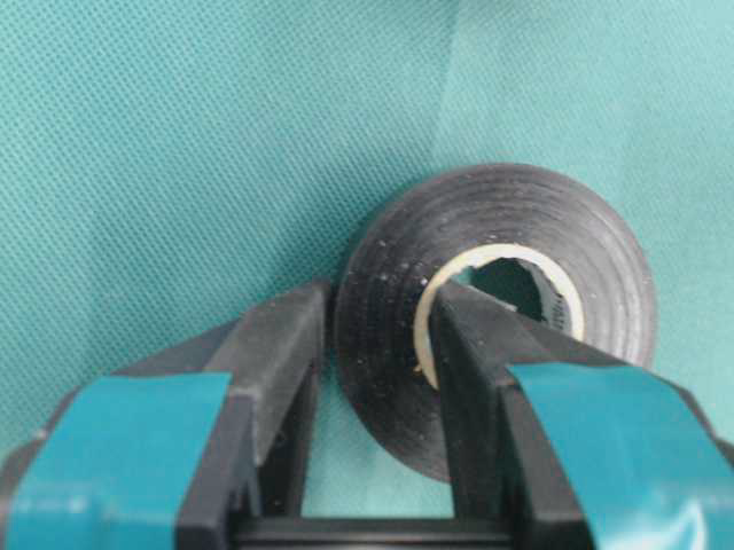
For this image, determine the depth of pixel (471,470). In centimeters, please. approx. 11.4 cm
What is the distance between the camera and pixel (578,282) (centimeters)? approx. 15.2 cm
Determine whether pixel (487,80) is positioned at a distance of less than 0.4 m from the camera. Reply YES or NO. YES
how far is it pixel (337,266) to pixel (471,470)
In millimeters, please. approx. 64 mm
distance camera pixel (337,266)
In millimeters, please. approx. 164 mm
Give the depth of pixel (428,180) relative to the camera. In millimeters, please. approx. 146 mm
